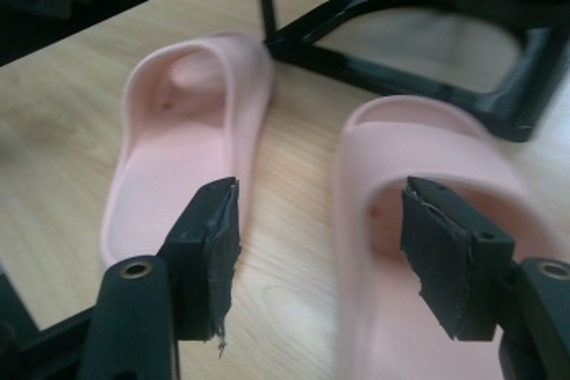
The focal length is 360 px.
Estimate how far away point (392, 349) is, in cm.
17.5
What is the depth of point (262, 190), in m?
0.252
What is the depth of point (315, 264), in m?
0.210
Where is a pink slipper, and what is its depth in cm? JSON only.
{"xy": [199, 89], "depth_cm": 31.9}
